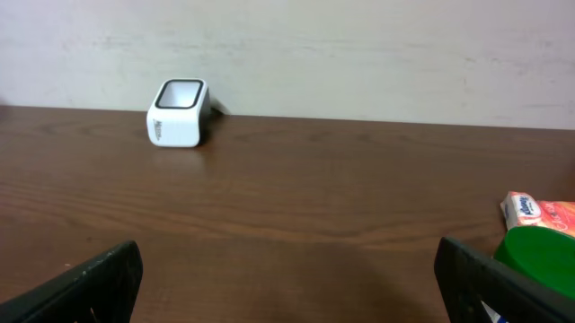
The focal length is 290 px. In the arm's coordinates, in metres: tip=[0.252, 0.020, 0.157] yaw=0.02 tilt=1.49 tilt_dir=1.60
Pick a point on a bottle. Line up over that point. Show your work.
Bottle: pixel (539, 256)
Where the gripper would land: below the image
Offset right in the image ≈ 0.180 m
Offset up in the image ≈ 0.082 m
Image right, in the arm's axes = (cos(yaw), sin(yaw)) = (cos(0.02), sin(0.02)) = (1.000, 0.020)
Image up, in the arm's axes = (-sin(yaw), cos(yaw)) = (-0.020, 1.000)
Move = offset right * image right + offset up * image up = 0.180 * (1.000, 0.020) + 0.082 * (-0.020, 1.000) = (0.178, 0.086) m
Target = tip + move = (0.252, 0.020) + (0.178, 0.086) = (0.430, 0.106) m
Length of the move = sqrt(0.178^2 + 0.086^2) = 0.198 m
Already lined up (within 0.02 m)? 0.198 >= 0.02, so no
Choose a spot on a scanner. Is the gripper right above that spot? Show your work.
Scanner: pixel (180, 114)
Where the gripper would land: below the image
Offset right in the image ≈ -0.174 m
Offset up in the image ≈ 0.378 m
Image right, in the arm's axes = (cos(yaw), sin(yaw)) = (cos(0.02), sin(0.02)) = (1.000, 0.020)
Image up, in the arm's axes = (-sin(yaw), cos(yaw)) = (-0.020, 1.000)
Move = offset right * image right + offset up * image up = -0.174 * (1.000, 0.020) + 0.378 * (-0.020, 1.000) = (-0.182, 0.375) m
Target = tip + move = (0.252, 0.020) + (-0.182, 0.375) = (0.070, 0.395) m
Length of the move = sqrt((-0.182)^2 + 0.375^2) = 0.417 m
Lined up (within 0.02 m)? 0.417 >= 0.02, so no
